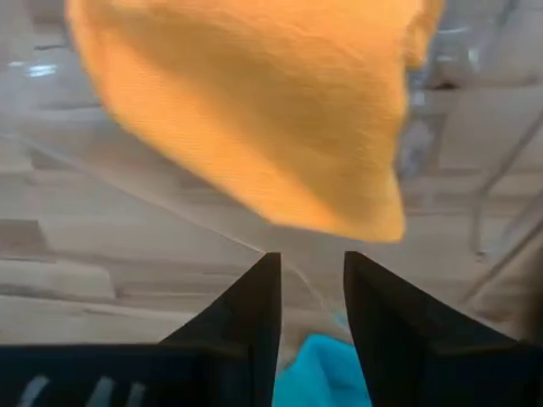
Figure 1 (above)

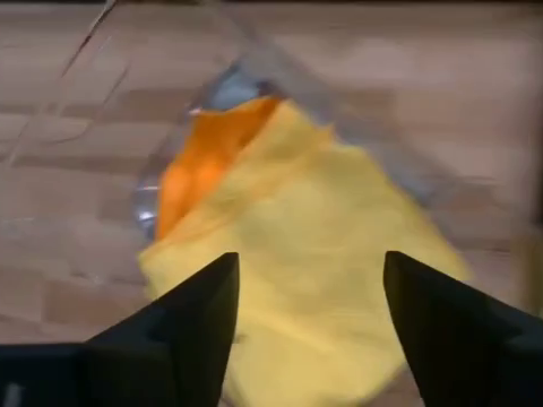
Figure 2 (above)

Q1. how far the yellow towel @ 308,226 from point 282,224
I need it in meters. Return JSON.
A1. {"value_m": 0.016}

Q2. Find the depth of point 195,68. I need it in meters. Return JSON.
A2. {"value_m": 0.295}

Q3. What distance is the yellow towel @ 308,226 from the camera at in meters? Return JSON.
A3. {"value_m": 0.227}

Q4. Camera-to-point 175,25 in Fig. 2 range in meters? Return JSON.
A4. {"value_m": 0.298}

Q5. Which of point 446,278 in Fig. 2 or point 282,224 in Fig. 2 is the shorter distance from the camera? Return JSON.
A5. {"value": "point 446,278 in Fig. 2"}

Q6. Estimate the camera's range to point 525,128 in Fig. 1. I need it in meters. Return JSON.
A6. {"value_m": 0.192}

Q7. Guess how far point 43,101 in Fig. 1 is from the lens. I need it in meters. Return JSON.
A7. {"value_m": 0.255}

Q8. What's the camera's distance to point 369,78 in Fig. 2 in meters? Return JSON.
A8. {"value_m": 0.268}

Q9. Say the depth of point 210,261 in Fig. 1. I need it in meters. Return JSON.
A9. {"value_m": 0.286}

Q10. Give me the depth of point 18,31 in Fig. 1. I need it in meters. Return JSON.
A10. {"value_m": 0.235}

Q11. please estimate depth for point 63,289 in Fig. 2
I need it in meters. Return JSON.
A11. {"value_m": 0.319}

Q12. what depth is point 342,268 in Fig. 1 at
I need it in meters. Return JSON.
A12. {"value_m": 0.260}

